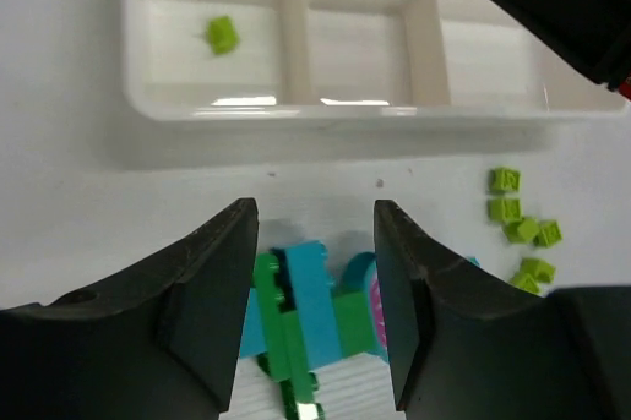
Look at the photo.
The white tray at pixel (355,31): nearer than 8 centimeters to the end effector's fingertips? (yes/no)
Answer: no
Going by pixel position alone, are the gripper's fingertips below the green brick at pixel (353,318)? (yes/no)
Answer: no
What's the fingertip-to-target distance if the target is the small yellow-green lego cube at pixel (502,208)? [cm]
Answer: 21.0
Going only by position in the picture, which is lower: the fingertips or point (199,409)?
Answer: point (199,409)
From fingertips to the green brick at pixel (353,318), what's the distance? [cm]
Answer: 12.5
